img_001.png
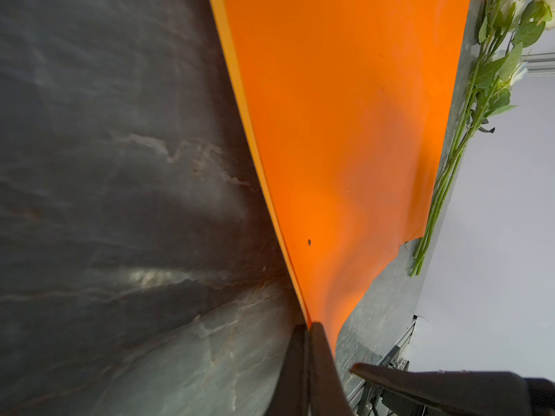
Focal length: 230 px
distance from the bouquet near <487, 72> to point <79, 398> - 22.0 inches
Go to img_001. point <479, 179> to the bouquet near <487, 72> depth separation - 9.2 inches
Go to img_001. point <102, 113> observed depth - 2.4 inches
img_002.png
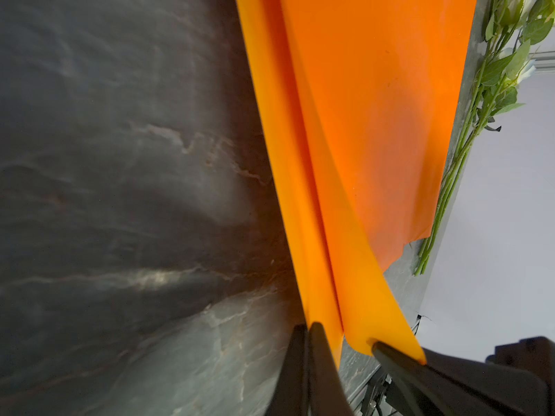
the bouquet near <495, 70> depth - 13.9 inches
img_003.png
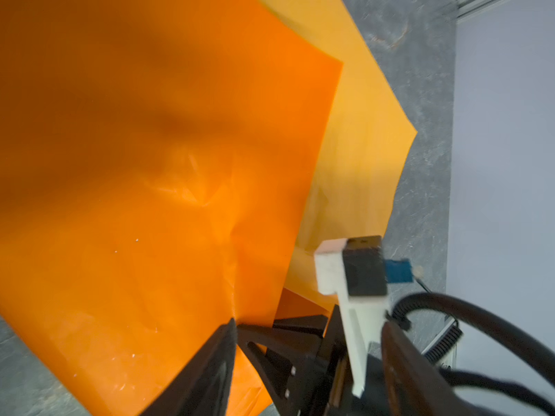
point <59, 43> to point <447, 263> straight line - 27.8 inches
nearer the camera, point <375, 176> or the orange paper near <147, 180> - The orange paper near <147, 180>
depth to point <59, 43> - 6.1 inches
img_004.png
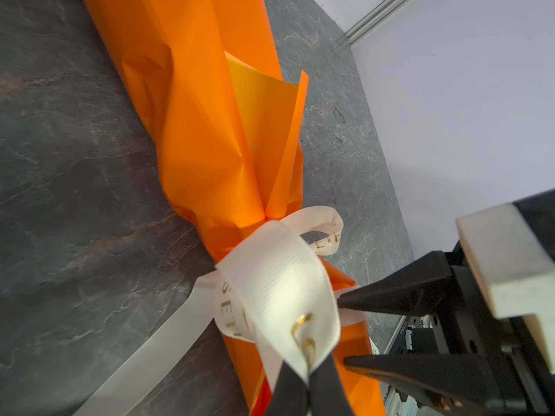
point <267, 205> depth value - 6.8 inches
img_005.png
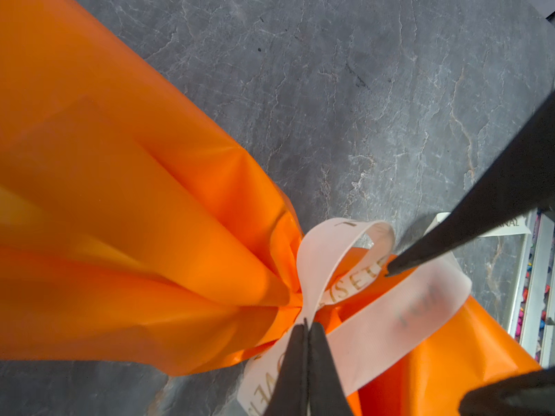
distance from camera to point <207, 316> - 4.2 inches
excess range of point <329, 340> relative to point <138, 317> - 0.8 inches
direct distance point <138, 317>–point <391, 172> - 8.7 inches
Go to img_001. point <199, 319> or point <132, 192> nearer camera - Point <132, 192>
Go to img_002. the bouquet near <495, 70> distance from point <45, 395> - 22.7 inches
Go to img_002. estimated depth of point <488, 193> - 22.4 inches
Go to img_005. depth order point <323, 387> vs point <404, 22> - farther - Point <404, 22>
